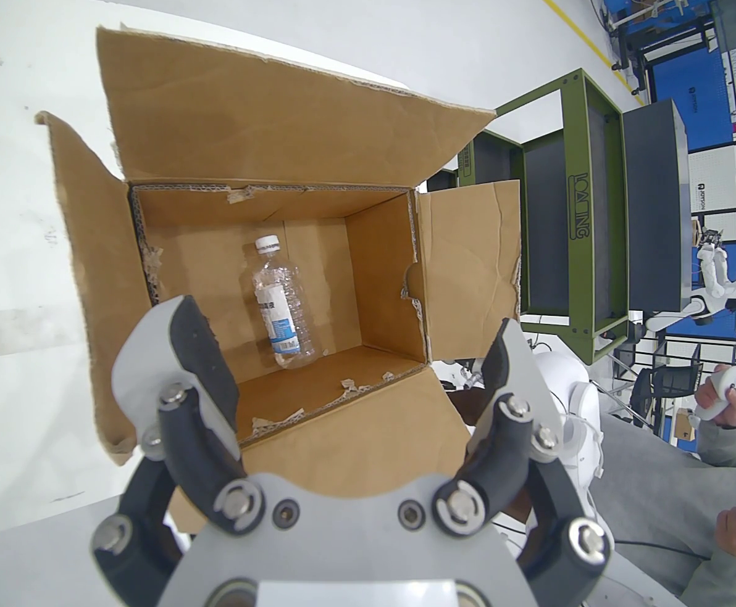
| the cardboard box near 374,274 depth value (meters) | 0.46 |
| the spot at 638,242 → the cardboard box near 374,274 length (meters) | 1.10 |
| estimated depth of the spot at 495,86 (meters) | 1.83 |
